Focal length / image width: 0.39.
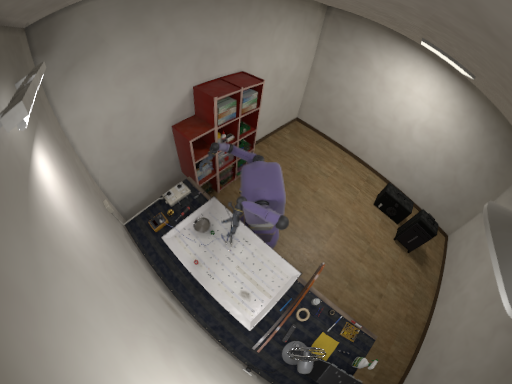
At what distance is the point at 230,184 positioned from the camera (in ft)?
9.830

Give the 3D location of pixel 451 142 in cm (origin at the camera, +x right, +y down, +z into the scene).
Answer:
(317.2, -80.3, 206.2)

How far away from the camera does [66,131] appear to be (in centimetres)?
100.1

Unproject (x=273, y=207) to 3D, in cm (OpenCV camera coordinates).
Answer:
(14.0, 12.4, 159.0)

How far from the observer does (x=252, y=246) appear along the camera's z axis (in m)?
1.650

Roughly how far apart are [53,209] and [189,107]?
1.814 metres

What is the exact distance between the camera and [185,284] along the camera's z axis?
142.9 cm

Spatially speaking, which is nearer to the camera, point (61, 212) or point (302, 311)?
point (61, 212)

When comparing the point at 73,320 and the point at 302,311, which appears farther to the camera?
the point at 302,311

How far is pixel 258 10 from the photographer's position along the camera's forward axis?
156.0 centimetres

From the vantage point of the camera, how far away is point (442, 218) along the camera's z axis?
2.768 meters

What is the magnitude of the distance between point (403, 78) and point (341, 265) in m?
3.004

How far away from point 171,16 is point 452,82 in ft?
11.775

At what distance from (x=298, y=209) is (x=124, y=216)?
2377 millimetres

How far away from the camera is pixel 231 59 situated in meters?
1.867

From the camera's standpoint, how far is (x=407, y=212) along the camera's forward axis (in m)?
2.623

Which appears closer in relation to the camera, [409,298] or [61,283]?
[61,283]

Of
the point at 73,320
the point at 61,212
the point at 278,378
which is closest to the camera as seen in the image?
the point at 73,320

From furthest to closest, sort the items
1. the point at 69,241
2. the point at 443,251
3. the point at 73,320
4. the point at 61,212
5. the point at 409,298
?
the point at 443,251 > the point at 409,298 > the point at 61,212 > the point at 69,241 > the point at 73,320

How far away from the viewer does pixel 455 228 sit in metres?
2.581

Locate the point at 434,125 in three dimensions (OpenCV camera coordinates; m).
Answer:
(2.868, -1.069, 2.177)

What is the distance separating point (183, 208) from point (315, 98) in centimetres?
326.7

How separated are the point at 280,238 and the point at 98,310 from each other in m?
2.397
